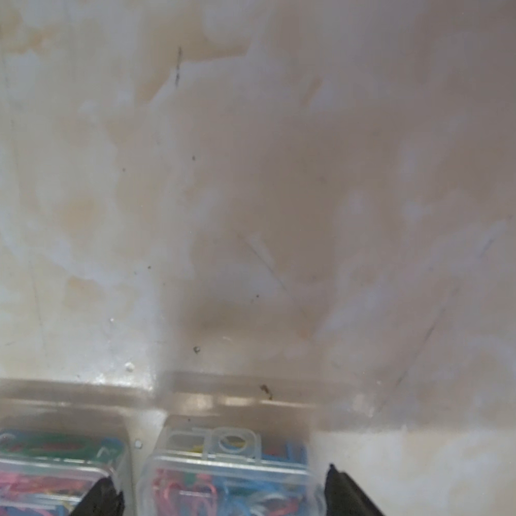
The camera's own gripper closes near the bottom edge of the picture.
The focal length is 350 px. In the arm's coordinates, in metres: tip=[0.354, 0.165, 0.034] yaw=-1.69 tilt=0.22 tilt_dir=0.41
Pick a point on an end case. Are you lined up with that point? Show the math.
End case: at (231, 514)
Going straight down, the gripper lands at: (224, 490)
Error right in the picture ≈ 0.003 m
Error up in the picture ≈ -0.007 m
Picture right, in the arm's axes = (cos(yaw), sin(yaw)) = (cos(-1.69), sin(-1.69)) = (-0.119, -0.993)
Picture up, in the arm's axes = (-sin(yaw), cos(yaw)) = (0.993, -0.119)
Move = error right × picture right + error up × picture up = 0.003 × (-0.119, -0.993) + (-0.007) × (0.993, -0.119) = (-0.007, -0.002) m
Goal = tip + move = (0.354, 0.165) + (-0.007, -0.002) = (0.347, 0.163) m
Distance to move = √((-0.007)² + (-0.002)²) = 0.007 m
Lined up (within 0.02 m)? 0.007 < 0.02, so yes
